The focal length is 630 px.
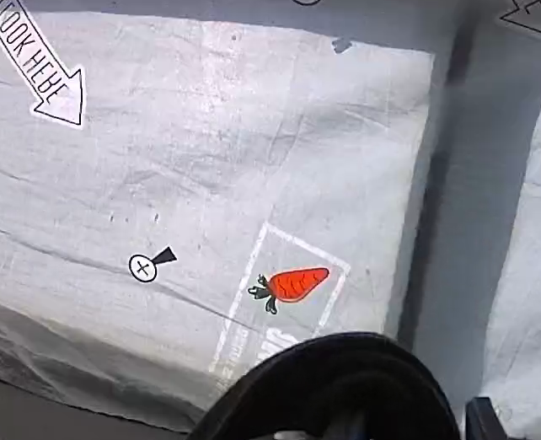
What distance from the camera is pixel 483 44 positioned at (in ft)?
1.40

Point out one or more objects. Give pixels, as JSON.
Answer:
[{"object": "black garment", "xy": [345, 379]}]

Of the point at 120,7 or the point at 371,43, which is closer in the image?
the point at 371,43

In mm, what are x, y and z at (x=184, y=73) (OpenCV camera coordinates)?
(-72, -116, 497)

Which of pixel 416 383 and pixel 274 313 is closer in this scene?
pixel 416 383

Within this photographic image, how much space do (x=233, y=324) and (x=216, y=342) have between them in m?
0.03

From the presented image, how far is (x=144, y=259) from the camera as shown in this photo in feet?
1.86

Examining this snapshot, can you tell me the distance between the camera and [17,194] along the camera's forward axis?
58.5 centimetres

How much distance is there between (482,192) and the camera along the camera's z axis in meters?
0.46

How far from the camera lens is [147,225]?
0.55 metres

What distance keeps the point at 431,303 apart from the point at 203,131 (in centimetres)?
22.9

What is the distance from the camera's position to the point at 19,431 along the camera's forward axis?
0.53 metres

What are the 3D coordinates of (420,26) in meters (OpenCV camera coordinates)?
(0.104, -0.141, 0.435)

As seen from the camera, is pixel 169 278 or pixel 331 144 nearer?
pixel 331 144

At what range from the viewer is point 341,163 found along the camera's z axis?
48.3 cm

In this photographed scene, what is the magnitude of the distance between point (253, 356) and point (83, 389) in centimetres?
18.0

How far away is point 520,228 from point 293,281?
7.48 inches

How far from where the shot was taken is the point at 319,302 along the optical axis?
0.53 metres
